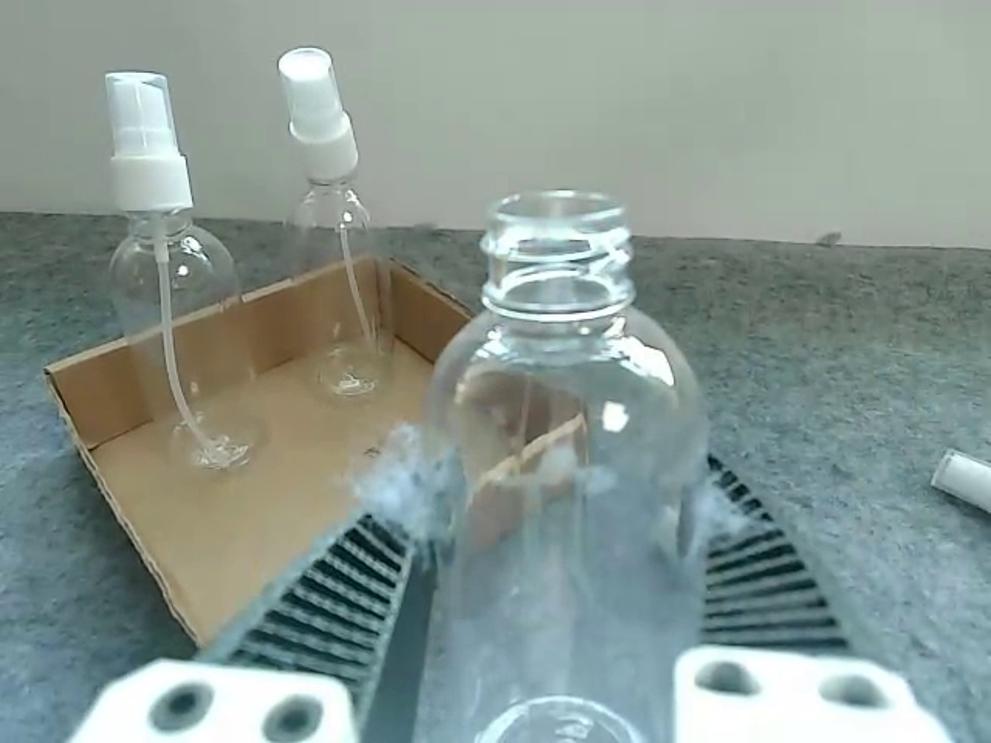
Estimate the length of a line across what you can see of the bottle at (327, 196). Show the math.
Physical span ~ 14.8 cm
Endpoints: (304, 49), (360, 400)
Apparent span = sqrt((360 - 304)**2 + (400 - 49)**2) = 355 px
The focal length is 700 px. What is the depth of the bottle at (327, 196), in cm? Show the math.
Depth = focal length * physical span / apparent span = 700 * 14.8 / 355 = 29.2 cm
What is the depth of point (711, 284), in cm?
41.8
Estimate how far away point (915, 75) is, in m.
0.402
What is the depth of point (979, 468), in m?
0.278
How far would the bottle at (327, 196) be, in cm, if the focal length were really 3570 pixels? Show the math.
Depth = focal length * physical span / apparent span = 3570 * 14.8 / 355 = 148.8 cm
